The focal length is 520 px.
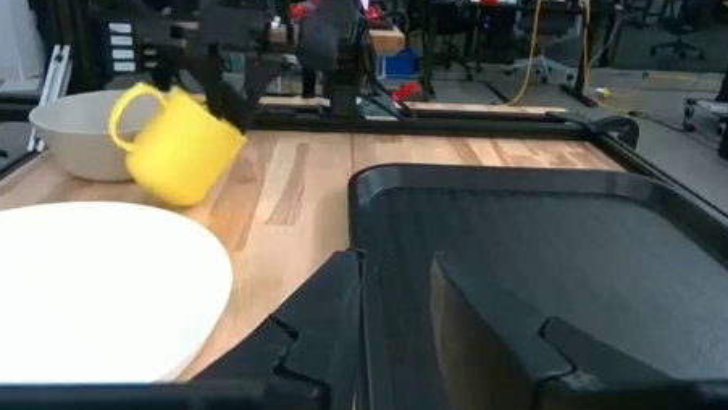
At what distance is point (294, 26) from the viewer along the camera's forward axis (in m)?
0.50

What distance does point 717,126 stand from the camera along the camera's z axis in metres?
3.44

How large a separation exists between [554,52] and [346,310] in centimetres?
422.9

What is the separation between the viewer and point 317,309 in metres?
0.08

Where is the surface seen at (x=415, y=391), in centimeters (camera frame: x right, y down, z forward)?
(2.9, 10.6, 30.3)

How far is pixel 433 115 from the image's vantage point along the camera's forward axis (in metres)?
0.79

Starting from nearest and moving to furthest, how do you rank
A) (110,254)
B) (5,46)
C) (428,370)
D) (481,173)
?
(428,370)
(110,254)
(481,173)
(5,46)

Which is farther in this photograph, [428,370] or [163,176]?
[163,176]

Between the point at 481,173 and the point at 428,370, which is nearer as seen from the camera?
the point at 428,370

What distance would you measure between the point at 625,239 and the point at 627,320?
13.1 centimetres

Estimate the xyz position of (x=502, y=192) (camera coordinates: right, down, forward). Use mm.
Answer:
(150, -13, 572)

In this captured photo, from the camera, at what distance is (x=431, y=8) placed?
3573 mm

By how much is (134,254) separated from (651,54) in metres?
4.75

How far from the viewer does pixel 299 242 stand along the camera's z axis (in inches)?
17.86

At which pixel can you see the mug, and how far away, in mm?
[179, 144], 463 mm

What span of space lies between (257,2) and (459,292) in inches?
16.10

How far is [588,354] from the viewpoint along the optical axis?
6.4 cm

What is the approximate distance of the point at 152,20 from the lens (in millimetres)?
472
